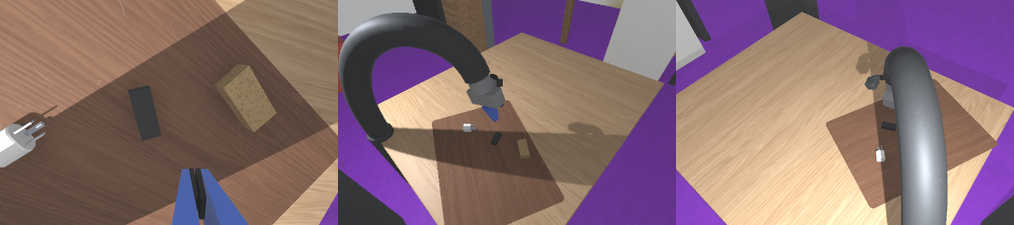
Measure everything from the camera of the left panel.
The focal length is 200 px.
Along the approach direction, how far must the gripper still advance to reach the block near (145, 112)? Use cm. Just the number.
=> 9.5
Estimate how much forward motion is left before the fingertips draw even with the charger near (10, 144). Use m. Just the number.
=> 0.057
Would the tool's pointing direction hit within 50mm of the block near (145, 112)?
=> Yes.
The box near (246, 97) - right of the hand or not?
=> Yes.
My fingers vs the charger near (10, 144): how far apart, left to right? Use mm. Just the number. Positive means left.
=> +141
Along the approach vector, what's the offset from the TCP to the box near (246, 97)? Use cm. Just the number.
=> 11.2
